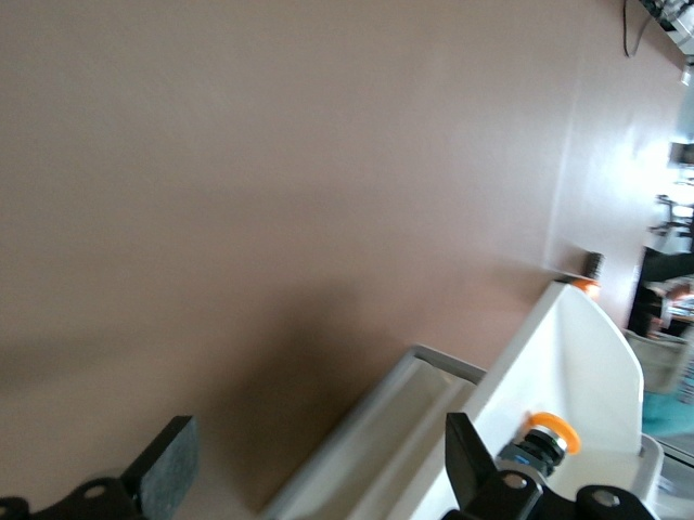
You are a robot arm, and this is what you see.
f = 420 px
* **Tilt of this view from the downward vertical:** 46 deg
